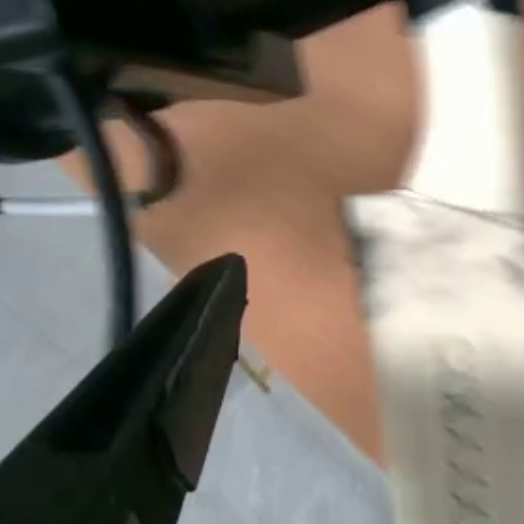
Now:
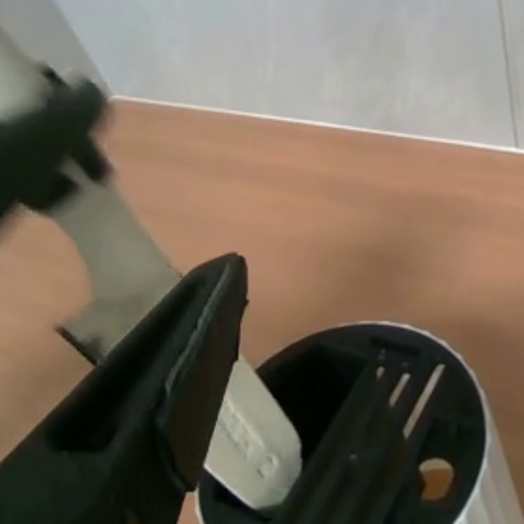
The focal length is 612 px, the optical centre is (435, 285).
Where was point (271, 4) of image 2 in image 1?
out of view
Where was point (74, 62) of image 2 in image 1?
out of view
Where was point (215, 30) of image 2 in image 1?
out of view
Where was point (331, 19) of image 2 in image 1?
out of view
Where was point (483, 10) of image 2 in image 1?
out of view
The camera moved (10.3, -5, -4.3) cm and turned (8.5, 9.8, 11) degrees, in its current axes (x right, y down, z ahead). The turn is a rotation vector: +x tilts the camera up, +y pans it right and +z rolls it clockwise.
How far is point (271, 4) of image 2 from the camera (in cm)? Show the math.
Match in image 1: out of view, so can't triangulate
Estimated depth: about 79.6 cm
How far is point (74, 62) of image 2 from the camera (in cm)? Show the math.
Match in image 1: out of view, so can't triangulate
Estimated depth: about 104.1 cm
